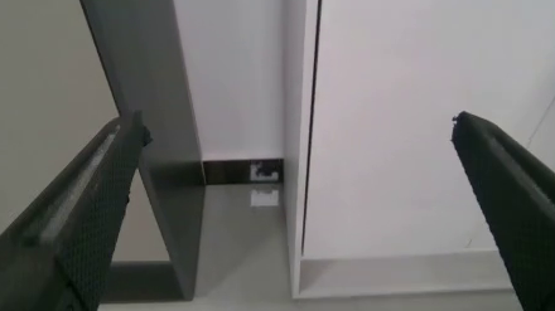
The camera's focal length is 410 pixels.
How far is the surface at (173,166) from the surface at (540,67)? A rough figure will do. Answer: About 409 millimeters
Of the surface at (256,28) and the surface at (251,161), which sits deeper in the scene? Answer: The surface at (251,161)
How far does the camera sit from the surface at (550,130)? A rough figure will do. Answer: About 395 millimeters
What's the camera's distance to the surface at (540,67)? A rough figure will do. Answer: About 339 millimeters
